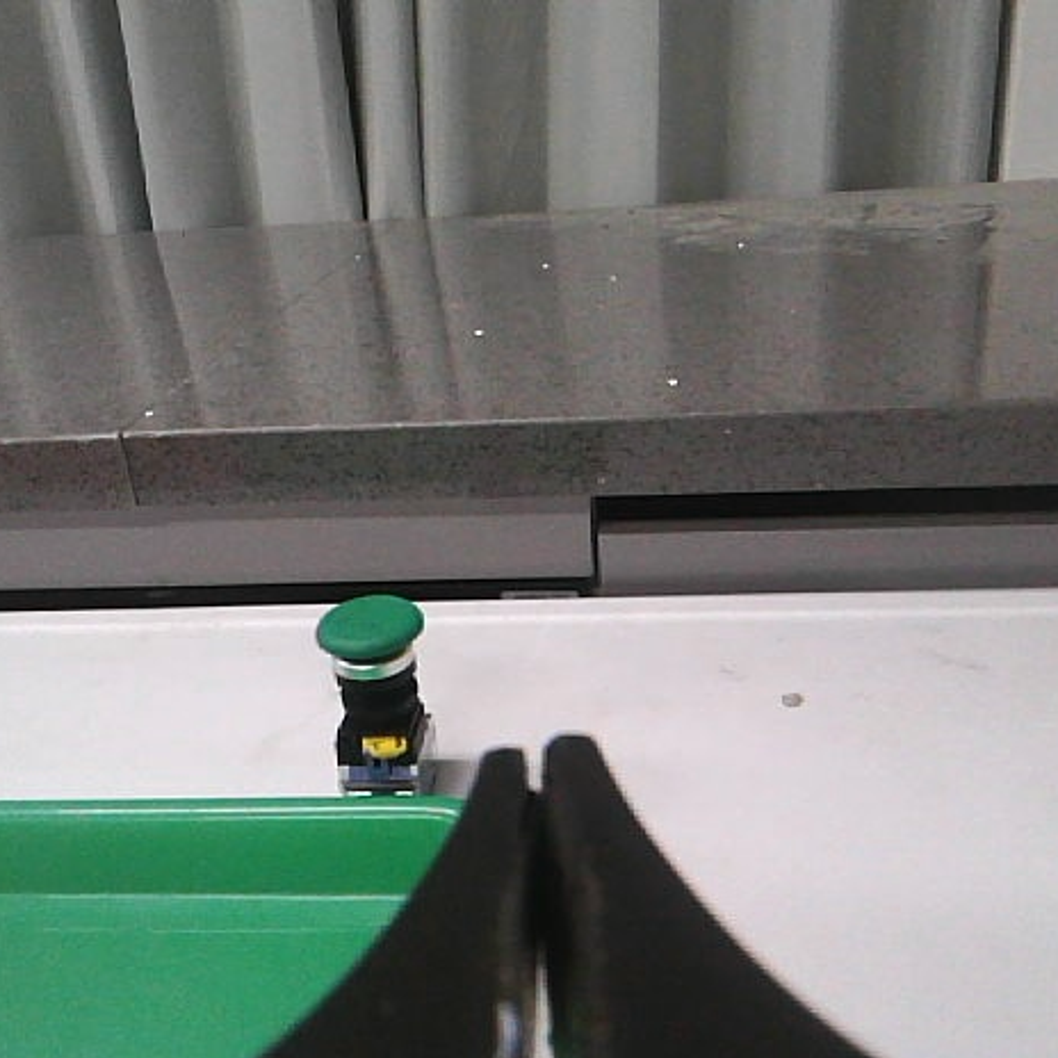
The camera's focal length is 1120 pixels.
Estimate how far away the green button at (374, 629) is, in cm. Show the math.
Real size ≈ 3.6 cm
Opposite edges: (318, 629), (420, 629)
Size in pixels = 420 - 318 = 102 px
Depth = focal length * real size / size in pixels = 1120 * 3.6 / 102 = 39.5 cm
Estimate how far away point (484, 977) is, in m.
0.07
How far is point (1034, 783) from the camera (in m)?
0.41
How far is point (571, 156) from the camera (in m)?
0.95
